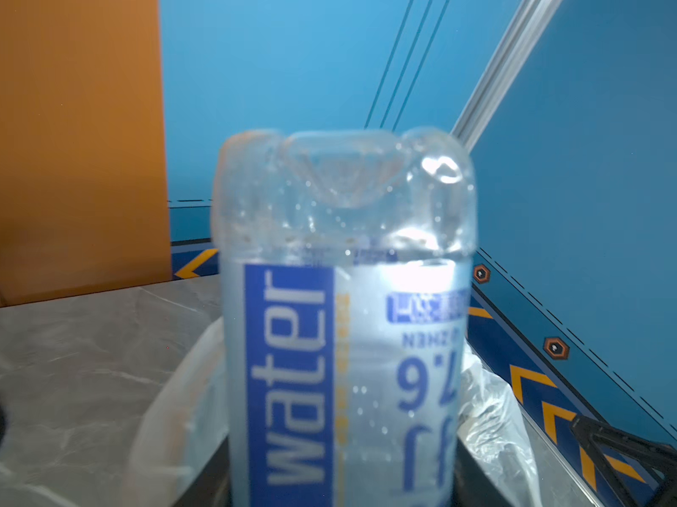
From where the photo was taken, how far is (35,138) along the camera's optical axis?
0.307m

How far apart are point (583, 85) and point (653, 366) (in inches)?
18.08

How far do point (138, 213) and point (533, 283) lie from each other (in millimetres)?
728

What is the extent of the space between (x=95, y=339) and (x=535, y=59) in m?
0.872

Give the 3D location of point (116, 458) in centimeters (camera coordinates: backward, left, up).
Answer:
(-33.3, 25.3, -22.0)

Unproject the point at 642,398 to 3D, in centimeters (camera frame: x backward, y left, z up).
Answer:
(-47.9, -51.7, -23.0)

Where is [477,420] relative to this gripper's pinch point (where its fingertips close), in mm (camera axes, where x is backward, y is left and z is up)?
(-127, -108, -72)

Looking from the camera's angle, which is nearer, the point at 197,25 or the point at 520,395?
the point at 197,25

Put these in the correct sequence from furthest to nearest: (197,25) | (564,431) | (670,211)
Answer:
(564,431)
(670,211)
(197,25)

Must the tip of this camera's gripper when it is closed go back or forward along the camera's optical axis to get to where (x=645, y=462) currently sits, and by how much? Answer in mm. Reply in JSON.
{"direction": "forward", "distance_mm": 122}

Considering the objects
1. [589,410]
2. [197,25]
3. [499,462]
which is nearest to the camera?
[499,462]

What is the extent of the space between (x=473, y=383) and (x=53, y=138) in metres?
0.483

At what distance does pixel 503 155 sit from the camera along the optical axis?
23.86 inches

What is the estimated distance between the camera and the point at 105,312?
1.442 ft

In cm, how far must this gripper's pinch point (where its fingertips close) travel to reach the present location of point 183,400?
10.8

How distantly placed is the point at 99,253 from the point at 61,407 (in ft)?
0.626

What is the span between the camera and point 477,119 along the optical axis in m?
0.621

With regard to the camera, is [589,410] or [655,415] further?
[589,410]

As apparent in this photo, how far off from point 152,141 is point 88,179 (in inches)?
3.44

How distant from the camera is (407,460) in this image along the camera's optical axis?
0.189ft

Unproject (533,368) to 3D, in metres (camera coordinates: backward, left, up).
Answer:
(-0.607, -0.420, -0.230)

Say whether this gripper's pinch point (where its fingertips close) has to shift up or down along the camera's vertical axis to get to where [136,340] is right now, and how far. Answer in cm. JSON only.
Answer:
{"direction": "down", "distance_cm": 7.1}

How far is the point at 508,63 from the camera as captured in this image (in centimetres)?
55.3

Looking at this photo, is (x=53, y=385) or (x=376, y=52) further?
(x=376, y=52)

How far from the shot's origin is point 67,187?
35.2 cm

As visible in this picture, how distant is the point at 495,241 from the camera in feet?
2.105

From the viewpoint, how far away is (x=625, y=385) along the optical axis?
1.617ft
